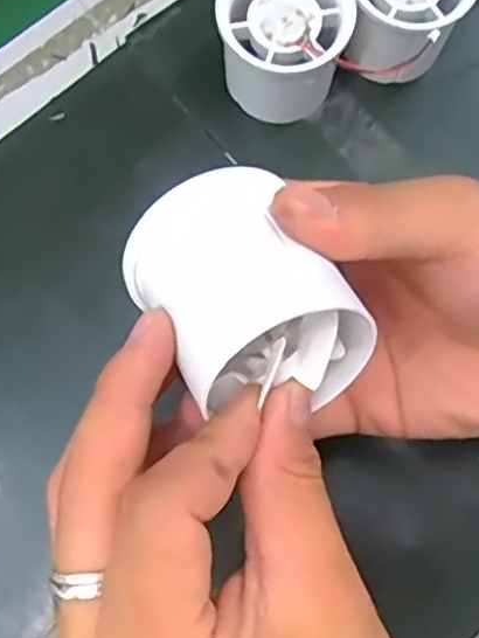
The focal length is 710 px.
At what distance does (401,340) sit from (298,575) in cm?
9.7

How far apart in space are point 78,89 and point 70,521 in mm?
229

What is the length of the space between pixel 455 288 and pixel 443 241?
17 mm

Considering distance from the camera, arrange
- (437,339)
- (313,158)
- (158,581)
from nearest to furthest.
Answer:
1. (158,581)
2. (437,339)
3. (313,158)

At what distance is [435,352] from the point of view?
0.235 m

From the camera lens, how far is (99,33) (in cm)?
34.7

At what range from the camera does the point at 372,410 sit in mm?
240

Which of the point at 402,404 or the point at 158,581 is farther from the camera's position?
the point at 402,404

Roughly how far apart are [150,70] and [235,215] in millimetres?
177

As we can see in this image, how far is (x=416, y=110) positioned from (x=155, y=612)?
269mm

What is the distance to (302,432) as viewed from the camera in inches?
7.33

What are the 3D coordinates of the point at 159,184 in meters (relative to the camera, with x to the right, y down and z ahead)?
(-0.037, -0.063, 0.333)

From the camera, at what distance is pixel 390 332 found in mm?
243

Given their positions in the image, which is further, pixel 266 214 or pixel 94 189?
pixel 94 189

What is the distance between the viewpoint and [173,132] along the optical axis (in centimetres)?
33.5

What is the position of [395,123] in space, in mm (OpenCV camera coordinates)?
(74, -93, 338)

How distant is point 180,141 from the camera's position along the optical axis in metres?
0.334

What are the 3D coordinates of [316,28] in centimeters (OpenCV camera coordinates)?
(3.2, -12.2, 29.8)

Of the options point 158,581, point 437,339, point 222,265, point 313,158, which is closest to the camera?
point 158,581

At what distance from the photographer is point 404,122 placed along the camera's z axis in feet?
1.108

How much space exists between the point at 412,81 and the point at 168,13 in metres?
0.123

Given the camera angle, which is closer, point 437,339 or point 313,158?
point 437,339

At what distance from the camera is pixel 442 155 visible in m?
0.341
